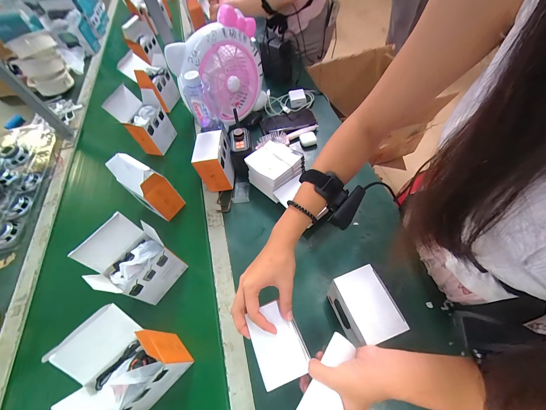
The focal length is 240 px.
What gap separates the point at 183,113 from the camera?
84.2cm

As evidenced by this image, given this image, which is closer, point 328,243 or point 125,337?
point 125,337

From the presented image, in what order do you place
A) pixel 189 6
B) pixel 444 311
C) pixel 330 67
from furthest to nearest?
pixel 189 6 → pixel 330 67 → pixel 444 311

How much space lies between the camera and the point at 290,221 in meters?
0.349

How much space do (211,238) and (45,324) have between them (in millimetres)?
482

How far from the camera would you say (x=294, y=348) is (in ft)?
1.034

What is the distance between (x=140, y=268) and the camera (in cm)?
42.6

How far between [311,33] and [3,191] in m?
1.165

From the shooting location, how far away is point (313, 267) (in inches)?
19.81

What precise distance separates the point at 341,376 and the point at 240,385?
21.0 centimetres

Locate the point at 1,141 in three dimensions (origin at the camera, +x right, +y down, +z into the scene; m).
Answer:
(-0.862, -0.201, 0.748)

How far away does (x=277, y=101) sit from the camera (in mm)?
782

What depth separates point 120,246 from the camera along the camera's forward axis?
42.9cm

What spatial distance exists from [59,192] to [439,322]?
96.2 centimetres

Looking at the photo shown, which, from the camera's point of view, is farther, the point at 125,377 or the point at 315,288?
the point at 315,288

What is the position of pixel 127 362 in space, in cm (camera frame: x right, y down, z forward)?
(-21.4, 23.2, 34.7)

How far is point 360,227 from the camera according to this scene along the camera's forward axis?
0.520 meters

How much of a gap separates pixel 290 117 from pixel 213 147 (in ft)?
0.902

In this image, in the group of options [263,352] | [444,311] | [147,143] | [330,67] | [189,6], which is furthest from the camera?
[189,6]

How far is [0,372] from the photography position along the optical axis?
431mm

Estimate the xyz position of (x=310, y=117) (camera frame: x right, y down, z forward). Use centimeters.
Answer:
(11.4, -26.5, 71.4)

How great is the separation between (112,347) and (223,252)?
0.795 feet

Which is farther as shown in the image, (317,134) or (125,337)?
(317,134)
